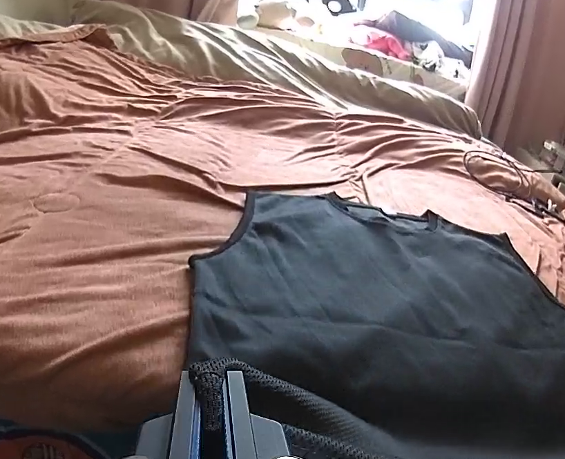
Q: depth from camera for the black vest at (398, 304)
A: 0.382 metres
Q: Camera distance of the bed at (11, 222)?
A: 0.383 metres
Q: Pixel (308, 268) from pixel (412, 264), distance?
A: 0.137 metres
